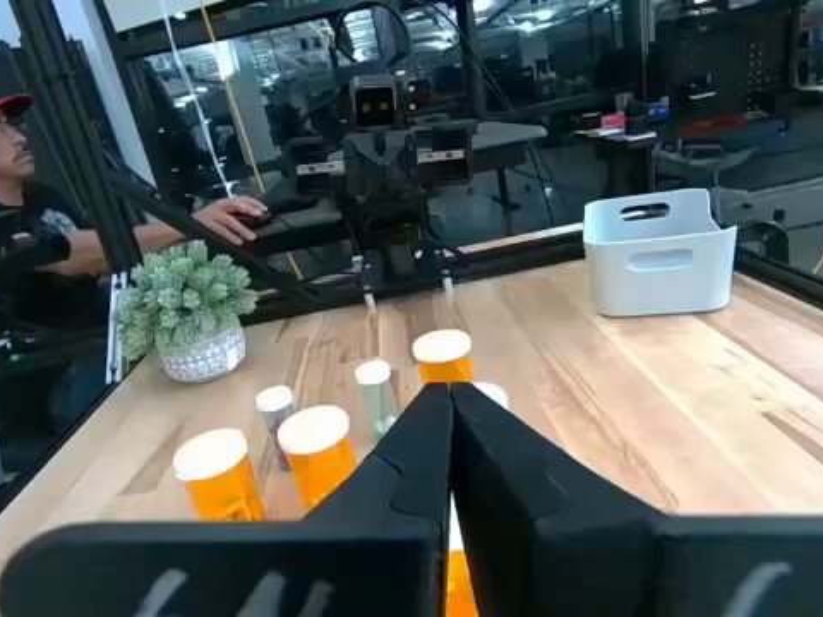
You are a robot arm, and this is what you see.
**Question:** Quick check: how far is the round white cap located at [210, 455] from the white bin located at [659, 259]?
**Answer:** roughly 428 mm

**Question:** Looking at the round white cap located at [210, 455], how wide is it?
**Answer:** roughly 46 mm

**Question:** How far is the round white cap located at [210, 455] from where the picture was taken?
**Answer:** roughly 345 mm

